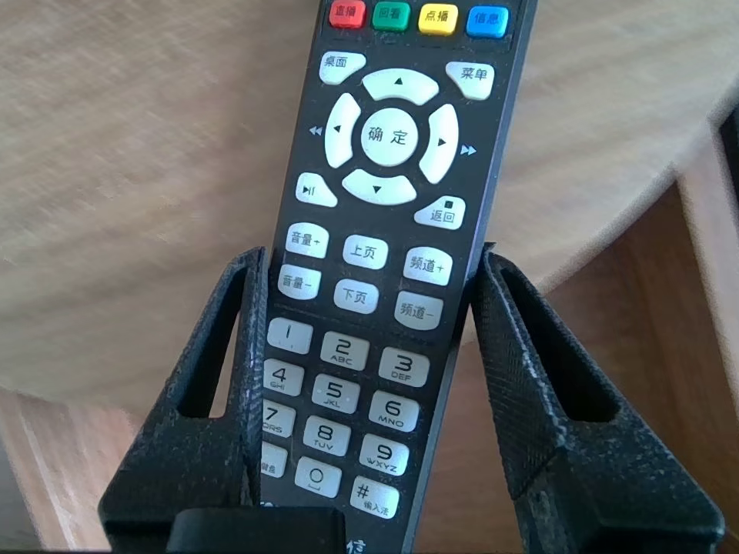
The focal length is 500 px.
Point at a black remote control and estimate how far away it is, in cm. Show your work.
Location: (414, 64)
Edge pixels: (275, 239), (471, 283)
Apparent span = √((471 − 275)² + (283 − 239)²) = 201 px
Real span ≈ 5.0 cm
Distance = focal length × real span ÷ apparent span = 500 × 5.0 ÷ 201 = 12.4 cm
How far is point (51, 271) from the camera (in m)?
0.155
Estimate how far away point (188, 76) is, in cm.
14.1
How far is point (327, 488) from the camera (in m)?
0.128
